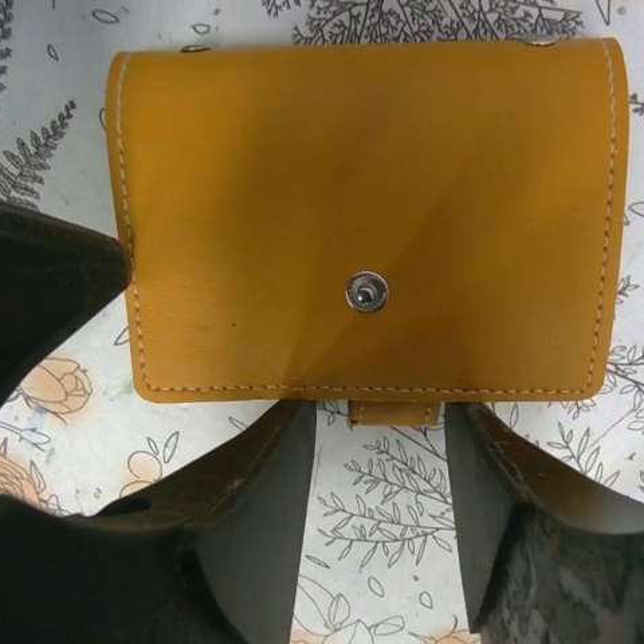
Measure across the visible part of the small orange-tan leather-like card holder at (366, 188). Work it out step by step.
Physical span ~ 8.3 cm
Edges: (364, 46), (374, 422)
Span in the image = sqrt((374 - 364)**2 + (422 - 46)**2) = 376 px
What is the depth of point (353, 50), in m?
0.11
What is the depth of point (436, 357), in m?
0.13
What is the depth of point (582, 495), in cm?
8.1
